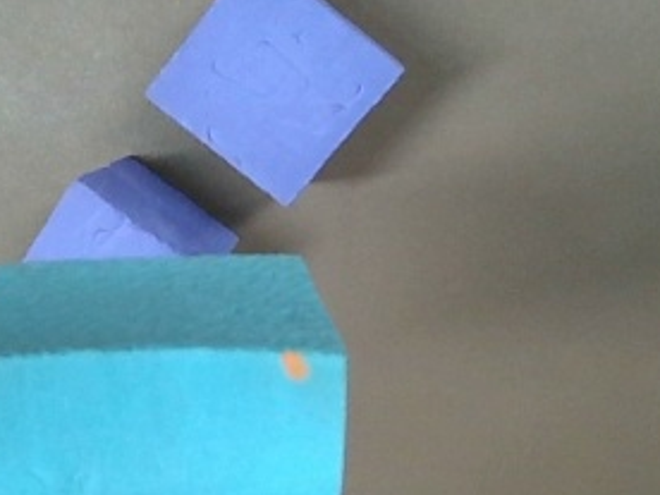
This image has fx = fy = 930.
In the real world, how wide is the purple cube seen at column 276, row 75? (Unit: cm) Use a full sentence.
The true width of the purple cube seen at column 276, row 75 is 6.1 cm.

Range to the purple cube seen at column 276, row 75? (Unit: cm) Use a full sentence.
In camera coordinates, the purple cube seen at column 276, row 75 has a depth of 30.2 cm.

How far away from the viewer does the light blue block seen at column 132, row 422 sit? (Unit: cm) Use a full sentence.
Relative to the camera, the light blue block seen at column 132, row 422 sits at a depth of 12.4 cm.

